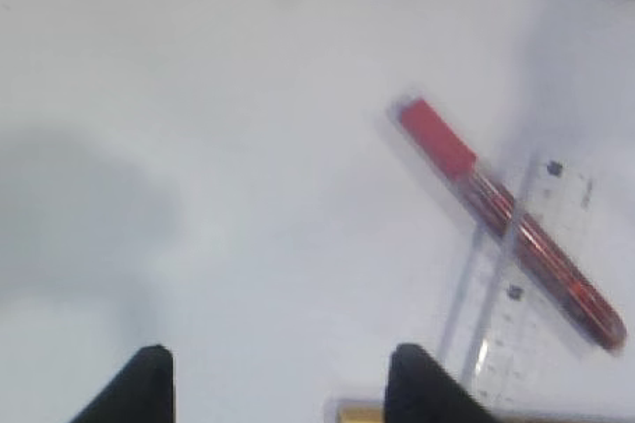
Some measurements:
<question>Distance from the jaw tips to the red glitter pen along the approach axis? Give it in cm. A rough figure will do. Digits only.</question>
<answer>14</answer>
<question>In this wrist-cam shot, is the red glitter pen right of the fingers?</question>
<answer>Yes</answer>
